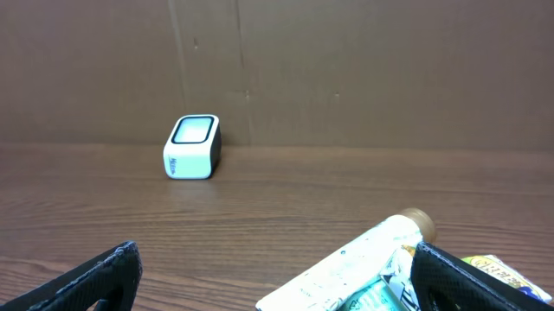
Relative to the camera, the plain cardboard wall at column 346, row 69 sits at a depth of 558 mm.
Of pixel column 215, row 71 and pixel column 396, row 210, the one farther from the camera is pixel column 215, row 71.
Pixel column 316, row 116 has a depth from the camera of 607 mm.
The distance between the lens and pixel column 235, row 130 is 652 mm.
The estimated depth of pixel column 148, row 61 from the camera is 621 mm.
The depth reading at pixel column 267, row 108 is 618 mm.
